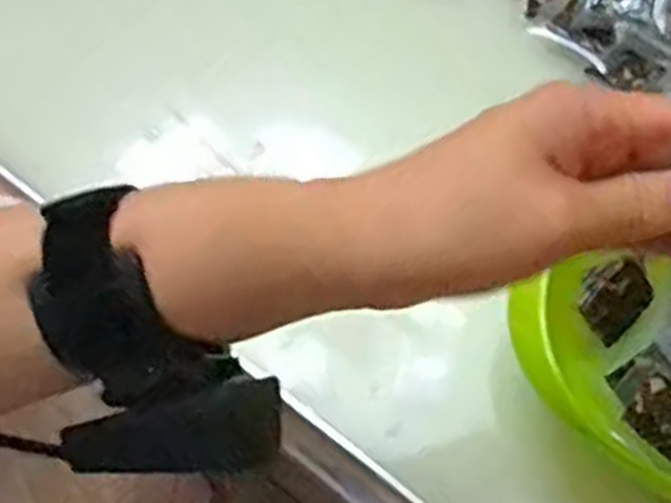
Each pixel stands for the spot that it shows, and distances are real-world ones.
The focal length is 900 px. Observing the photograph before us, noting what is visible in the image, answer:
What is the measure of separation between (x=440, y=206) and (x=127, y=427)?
13.1cm

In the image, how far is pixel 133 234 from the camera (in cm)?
28.3

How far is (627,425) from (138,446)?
251 millimetres

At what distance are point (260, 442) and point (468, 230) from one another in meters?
0.109

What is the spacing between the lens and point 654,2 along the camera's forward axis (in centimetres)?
54.8

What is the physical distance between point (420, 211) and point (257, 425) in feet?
0.323

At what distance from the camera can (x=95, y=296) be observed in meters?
0.286

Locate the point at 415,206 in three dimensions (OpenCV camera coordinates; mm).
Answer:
(24, -13, 266)

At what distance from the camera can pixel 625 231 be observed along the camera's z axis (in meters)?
0.277

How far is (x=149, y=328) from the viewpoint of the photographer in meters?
0.297

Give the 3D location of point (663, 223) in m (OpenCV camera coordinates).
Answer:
(0.105, -0.009, 0.276)

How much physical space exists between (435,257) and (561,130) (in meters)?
0.054

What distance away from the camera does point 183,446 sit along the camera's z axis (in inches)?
12.33

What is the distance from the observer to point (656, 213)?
27.4 cm

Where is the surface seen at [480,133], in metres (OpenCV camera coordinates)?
(0.045, -0.036, 0.272)

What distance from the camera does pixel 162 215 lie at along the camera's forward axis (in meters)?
0.285

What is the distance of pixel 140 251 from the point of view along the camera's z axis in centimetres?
28.1
